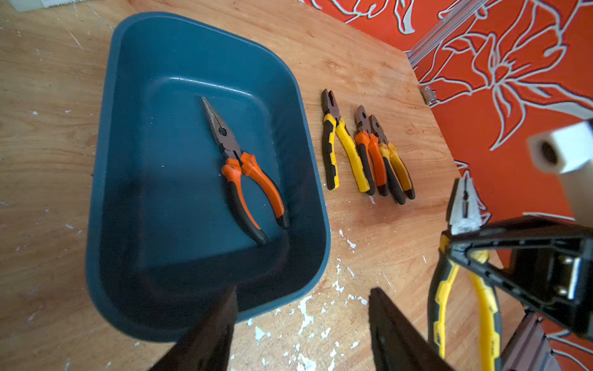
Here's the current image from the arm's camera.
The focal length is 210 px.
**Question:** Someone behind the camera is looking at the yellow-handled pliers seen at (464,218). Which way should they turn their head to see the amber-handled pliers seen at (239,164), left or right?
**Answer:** Left.

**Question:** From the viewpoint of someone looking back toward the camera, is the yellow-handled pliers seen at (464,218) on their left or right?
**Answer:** Left.

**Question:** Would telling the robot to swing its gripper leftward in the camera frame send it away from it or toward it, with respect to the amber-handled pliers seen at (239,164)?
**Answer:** Toward it.

